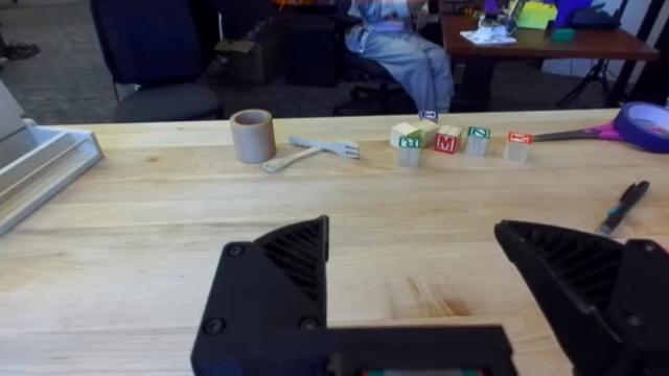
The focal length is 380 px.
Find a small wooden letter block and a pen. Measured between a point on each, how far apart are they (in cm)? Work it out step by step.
Small wooden letter block: pixel (518, 141), depth ≈ 51.0 cm
Pen: pixel (632, 194), depth ≈ 44.6 cm
Difference across the image ≈ 12.4 cm
Depth difference = 51.0 − 44.6 = 6.4 cm
Distance = √(difference across the image² + depth difference²) = √(12.4² + 6.4²) = 14.0 cm
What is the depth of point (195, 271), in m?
0.379
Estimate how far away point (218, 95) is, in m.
2.838
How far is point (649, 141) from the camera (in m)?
0.533
